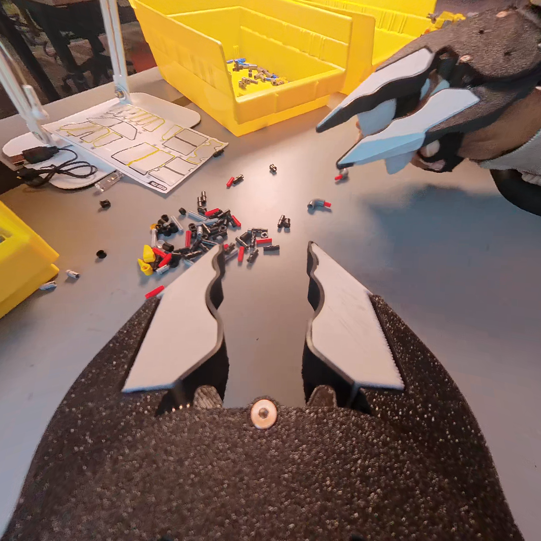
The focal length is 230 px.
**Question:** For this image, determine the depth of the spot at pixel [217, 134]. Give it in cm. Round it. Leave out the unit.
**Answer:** 34

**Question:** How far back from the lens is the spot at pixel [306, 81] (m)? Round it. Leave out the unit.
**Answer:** 0.32

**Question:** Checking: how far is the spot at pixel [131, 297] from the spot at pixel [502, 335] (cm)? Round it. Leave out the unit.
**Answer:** 31

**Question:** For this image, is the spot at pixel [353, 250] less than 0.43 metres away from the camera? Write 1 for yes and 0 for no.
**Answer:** 1

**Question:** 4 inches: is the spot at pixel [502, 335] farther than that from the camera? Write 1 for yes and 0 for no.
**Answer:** 1

